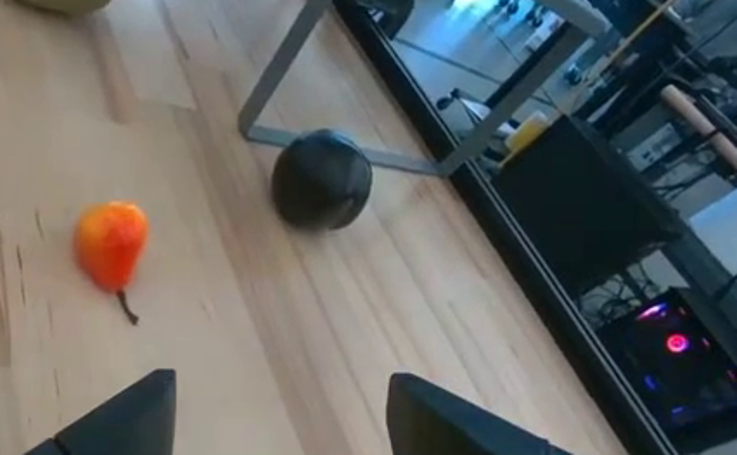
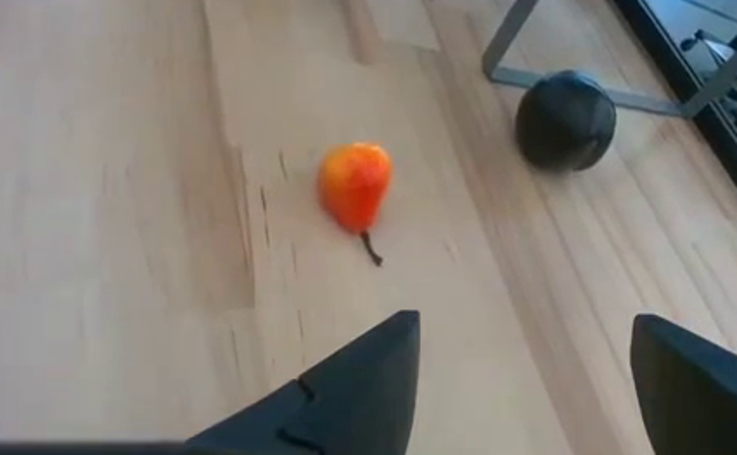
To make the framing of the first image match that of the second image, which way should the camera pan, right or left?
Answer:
left
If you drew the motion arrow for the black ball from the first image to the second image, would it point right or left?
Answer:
right
